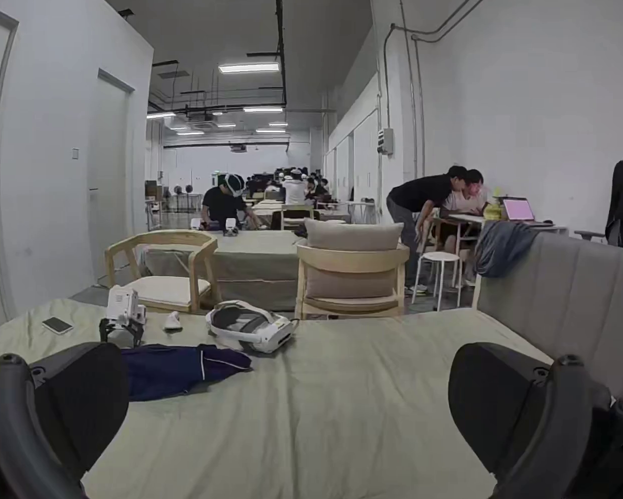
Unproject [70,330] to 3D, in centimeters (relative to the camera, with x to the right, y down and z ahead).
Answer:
(-86.6, 33.3, 77.0)

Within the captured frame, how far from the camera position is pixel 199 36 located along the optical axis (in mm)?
5615

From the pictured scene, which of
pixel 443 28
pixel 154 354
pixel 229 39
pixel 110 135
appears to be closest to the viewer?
pixel 154 354

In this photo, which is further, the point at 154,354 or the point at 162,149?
the point at 162,149

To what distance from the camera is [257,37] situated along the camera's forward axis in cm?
603.3

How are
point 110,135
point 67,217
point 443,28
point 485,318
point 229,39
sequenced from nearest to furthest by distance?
point 485,318
point 67,217
point 110,135
point 443,28
point 229,39

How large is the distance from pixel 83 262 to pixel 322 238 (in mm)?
2478

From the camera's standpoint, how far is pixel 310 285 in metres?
1.383

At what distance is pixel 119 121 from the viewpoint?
2649 millimetres

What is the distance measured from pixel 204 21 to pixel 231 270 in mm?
6578

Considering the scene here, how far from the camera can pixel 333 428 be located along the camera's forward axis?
1.787 ft

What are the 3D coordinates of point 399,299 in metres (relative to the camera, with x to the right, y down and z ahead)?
(0.444, 0.255, 1.391)

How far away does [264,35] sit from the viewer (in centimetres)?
597.2

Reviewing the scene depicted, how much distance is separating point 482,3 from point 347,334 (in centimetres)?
361.8

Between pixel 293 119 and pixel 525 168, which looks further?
pixel 293 119

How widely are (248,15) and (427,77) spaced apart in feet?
15.440

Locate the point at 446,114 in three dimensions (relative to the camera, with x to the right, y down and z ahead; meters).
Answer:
(1.883, -1.769, 3.309)

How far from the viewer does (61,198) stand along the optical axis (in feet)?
5.944

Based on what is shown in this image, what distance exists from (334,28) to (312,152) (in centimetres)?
337.6

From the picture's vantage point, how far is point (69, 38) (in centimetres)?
136.8

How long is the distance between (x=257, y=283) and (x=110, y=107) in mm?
2634

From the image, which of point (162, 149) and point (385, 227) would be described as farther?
point (162, 149)

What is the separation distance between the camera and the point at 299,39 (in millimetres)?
6130
